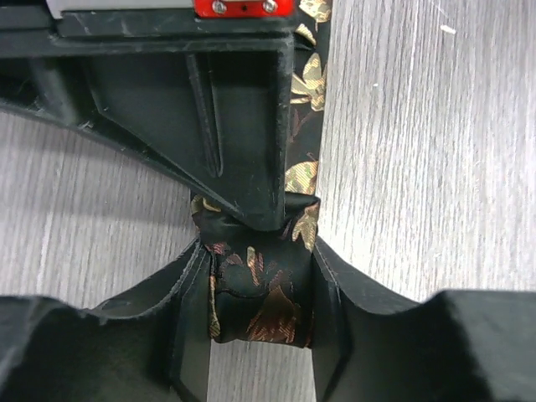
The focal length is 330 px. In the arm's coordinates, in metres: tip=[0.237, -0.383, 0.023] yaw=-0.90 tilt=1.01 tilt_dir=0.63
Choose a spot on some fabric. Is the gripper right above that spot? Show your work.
Fabric: at (261, 285)
Going straight down, the gripper lands at: (261, 243)
Error right in the picture ≈ -0.002 m
Error up in the picture ≈ -0.015 m
Picture right, in the arm's axes = (cos(yaw), sin(yaw)) = (cos(-0.90), sin(-0.90)) = (0.622, -0.783)
Picture up, in the arm's axes = (-sin(yaw), cos(yaw)) = (0.783, 0.622)
Move = error right × picture right + error up × picture up = -0.002 × (0.622, -0.783) + (-0.015) × (0.783, 0.622) = (-0.013, -0.008) m
Goal = tip + move = (0.237, -0.383) + (-0.013, -0.008) = (0.224, -0.391) m
Length of the move = √((-0.013)² + (-0.008)²) = 0.015 m
Lined up (within 0.02 m)? 0.015 < 0.02, so yes
